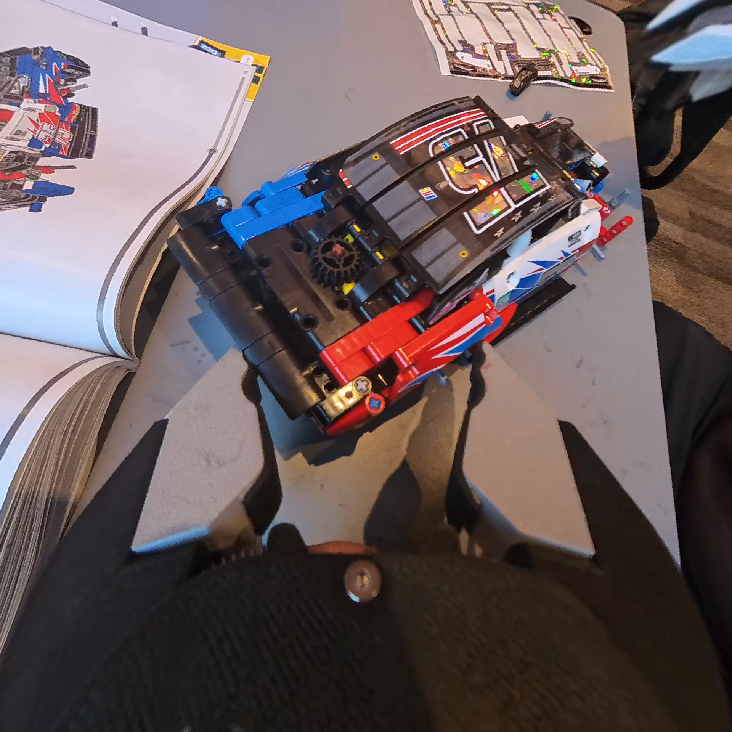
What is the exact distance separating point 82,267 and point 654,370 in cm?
32.2

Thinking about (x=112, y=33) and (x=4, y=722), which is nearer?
(x=4, y=722)

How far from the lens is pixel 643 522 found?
0.203 feet

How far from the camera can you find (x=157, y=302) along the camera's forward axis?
0.160 meters

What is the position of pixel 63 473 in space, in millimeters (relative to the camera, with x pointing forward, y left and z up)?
(115, 113, -40)

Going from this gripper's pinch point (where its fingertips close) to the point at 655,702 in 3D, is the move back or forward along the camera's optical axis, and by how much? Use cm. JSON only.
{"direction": "back", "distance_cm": 11.2}

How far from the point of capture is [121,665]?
0.041 metres

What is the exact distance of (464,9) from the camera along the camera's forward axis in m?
0.329

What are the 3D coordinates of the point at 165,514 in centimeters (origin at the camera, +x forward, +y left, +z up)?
(6.3, 4.1, -3.0)

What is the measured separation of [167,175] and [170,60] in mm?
126

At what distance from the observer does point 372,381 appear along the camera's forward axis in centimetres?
12.3

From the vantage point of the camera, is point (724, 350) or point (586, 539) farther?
point (724, 350)

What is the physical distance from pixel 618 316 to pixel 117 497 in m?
0.283

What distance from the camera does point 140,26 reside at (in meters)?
0.226

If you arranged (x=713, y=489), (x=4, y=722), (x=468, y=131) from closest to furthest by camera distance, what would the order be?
(x=4, y=722), (x=468, y=131), (x=713, y=489)

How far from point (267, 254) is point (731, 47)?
30.6 centimetres

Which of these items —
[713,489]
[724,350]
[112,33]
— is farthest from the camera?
[724,350]

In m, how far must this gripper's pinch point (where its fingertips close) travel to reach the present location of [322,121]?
0.188

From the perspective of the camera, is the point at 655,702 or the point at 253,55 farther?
the point at 253,55

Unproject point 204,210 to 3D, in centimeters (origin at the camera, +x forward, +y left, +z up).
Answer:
(12.8, 6.7, 6.5)

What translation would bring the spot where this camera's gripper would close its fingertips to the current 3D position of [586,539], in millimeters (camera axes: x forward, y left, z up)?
(-93, -43, -48)

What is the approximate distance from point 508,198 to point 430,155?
39 millimetres

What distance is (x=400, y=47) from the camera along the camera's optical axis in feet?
0.924

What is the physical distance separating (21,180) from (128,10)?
20.7cm

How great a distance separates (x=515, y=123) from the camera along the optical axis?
199mm

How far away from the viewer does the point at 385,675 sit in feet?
0.134

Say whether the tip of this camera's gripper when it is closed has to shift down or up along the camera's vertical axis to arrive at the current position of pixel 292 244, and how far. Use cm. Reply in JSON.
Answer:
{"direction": "up", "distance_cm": 3.7}
